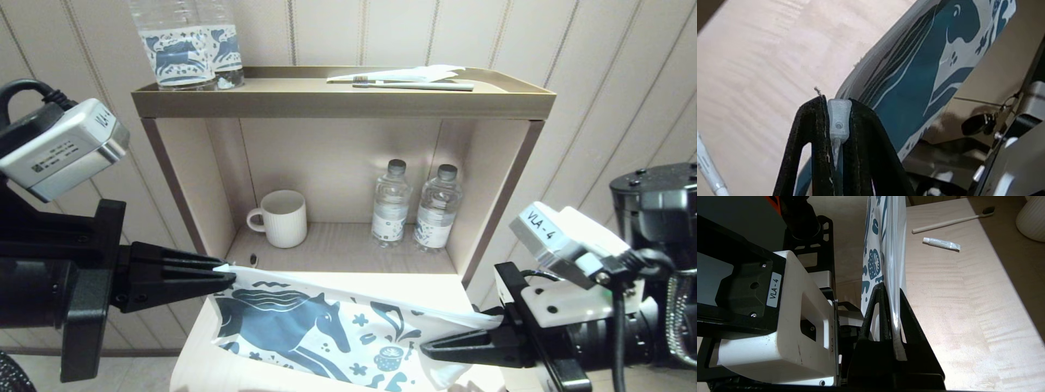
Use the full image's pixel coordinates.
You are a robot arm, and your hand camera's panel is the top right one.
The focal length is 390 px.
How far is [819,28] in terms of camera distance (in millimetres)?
418

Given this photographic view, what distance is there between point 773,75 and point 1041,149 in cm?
25.8

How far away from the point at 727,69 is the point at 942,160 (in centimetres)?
67.4

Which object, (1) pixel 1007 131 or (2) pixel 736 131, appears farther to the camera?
(1) pixel 1007 131

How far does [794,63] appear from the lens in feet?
1.30

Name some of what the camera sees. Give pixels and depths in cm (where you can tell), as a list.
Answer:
- white slider [838, 119]
- small white tube [707, 167]: 32.8 cm

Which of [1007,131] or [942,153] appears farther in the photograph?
[942,153]

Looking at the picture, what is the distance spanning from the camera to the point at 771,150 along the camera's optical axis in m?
0.35

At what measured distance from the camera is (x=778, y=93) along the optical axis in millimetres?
379

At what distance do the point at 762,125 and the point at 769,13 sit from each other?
0.13 m

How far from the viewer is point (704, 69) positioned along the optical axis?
377 mm

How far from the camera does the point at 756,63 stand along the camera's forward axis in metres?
0.39

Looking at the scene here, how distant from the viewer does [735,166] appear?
342 millimetres

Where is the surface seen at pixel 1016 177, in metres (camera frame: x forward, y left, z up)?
(0.439, -0.149, -0.084)

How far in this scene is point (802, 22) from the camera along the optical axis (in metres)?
0.42

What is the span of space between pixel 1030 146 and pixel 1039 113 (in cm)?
12.1

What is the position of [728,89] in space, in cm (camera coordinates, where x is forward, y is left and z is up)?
(37.2, 14.0, 0.9)

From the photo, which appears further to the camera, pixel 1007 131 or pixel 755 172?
pixel 1007 131
